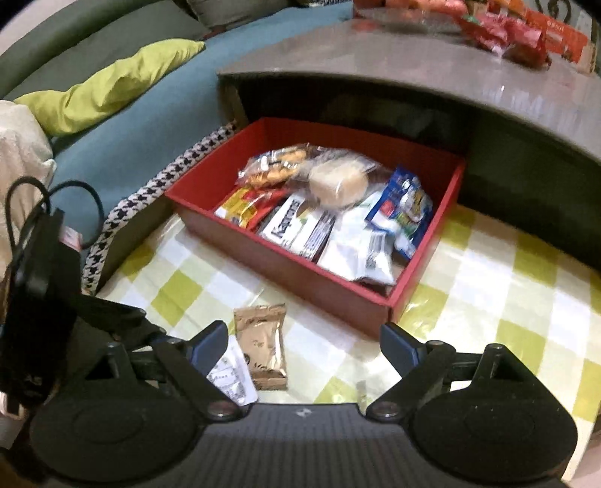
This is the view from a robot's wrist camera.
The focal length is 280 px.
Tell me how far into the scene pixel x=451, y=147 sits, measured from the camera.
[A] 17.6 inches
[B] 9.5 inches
B

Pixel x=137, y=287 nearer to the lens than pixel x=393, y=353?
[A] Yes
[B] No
B

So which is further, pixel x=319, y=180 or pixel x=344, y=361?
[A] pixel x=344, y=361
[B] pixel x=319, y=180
B

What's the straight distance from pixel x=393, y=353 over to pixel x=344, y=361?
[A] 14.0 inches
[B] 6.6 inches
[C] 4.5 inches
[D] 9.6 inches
C

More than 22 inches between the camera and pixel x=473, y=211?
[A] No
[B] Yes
A

